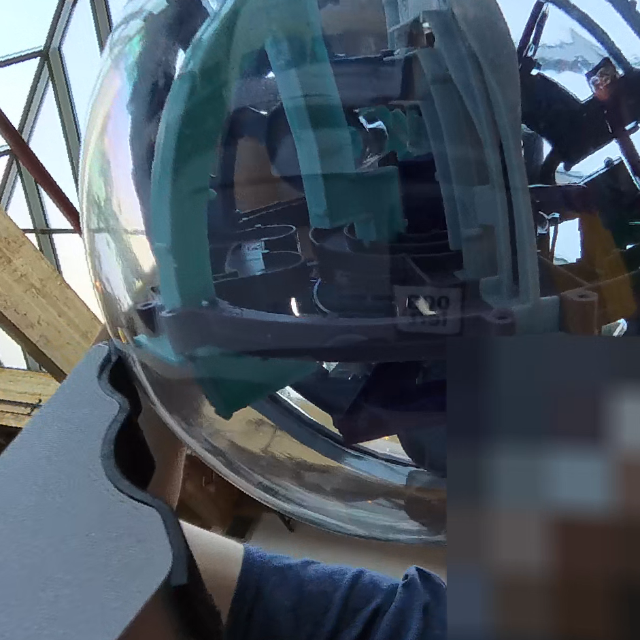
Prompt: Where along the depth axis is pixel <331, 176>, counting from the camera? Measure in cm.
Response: 9.9 centimetres

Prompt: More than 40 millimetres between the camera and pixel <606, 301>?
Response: yep

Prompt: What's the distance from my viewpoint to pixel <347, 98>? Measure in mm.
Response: 98 millimetres

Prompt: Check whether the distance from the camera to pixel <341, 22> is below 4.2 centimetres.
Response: nope

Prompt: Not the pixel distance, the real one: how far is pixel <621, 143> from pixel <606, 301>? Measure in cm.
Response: 2.9 centimetres

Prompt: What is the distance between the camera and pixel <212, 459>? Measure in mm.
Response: 127 millimetres

